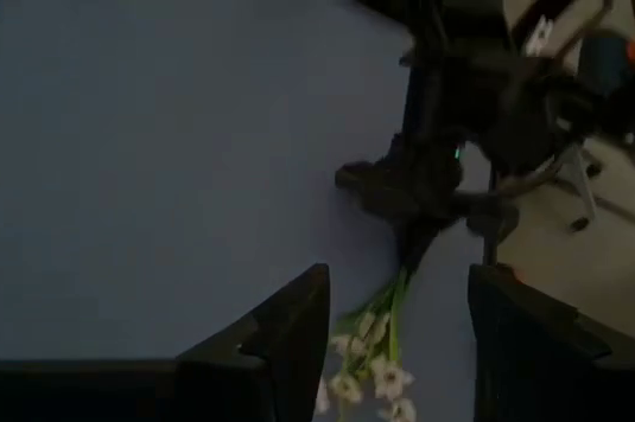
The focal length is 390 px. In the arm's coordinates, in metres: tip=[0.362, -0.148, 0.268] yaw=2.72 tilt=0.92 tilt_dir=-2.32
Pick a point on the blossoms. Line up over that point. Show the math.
Blossoms: pixel (389, 381)
Going straight down, the gripper lands at: (257, 379)
Offset right in the image ~ 0.118 m
Offset up in the image ~ 0.004 m
Image right, in the arm's axes = (cos(yaw), sin(yaw)) = (cos(2.72), sin(2.72)) = (-0.912, 0.409)
Image up, in the arm's axes = (-sin(yaw), cos(yaw)) = (-0.409, -0.912)
Move = offset right * image right + offset up * image up = 0.118 * (-0.912, 0.409) + 0.004 * (-0.409, -0.912) = (-0.109, 0.045) m
Goal = tip + move = (0.362, -0.148) + (-0.109, 0.045) = (0.253, -0.103) m
Distance to move = sqrt((-0.109)**2 + 0.045**2) = 0.118 m
Lined up before moving (within 0.02 m)? 0.118 >= 0.02, so no
